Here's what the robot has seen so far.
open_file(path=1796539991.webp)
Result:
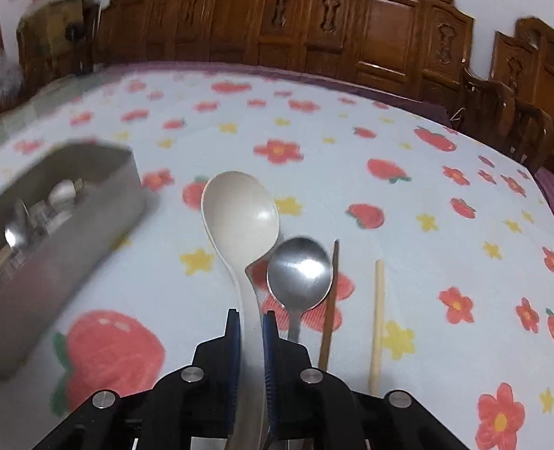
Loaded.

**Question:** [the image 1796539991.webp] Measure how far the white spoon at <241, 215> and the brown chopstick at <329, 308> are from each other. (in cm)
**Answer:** 8.1 cm

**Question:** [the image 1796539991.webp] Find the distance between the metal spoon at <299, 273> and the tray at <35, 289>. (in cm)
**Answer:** 16.9 cm

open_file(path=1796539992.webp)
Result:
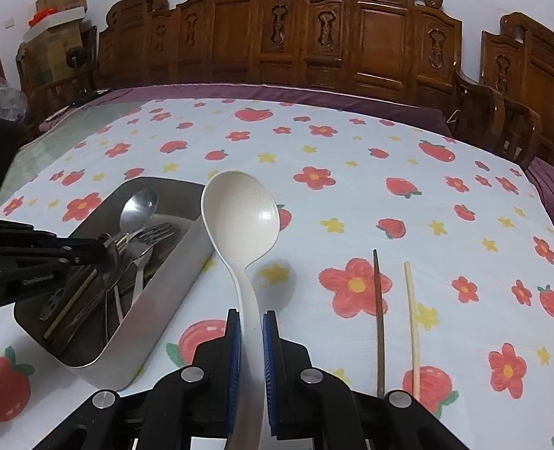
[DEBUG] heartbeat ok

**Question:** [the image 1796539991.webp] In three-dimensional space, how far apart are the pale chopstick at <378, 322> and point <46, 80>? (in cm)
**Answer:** 203.2 cm

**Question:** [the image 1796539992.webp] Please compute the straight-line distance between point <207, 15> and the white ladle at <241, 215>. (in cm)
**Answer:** 149.1 cm

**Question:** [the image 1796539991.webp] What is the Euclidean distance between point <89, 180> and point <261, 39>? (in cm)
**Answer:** 115.7 cm

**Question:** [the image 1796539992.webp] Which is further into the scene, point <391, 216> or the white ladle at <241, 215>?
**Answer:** Point <391, 216>

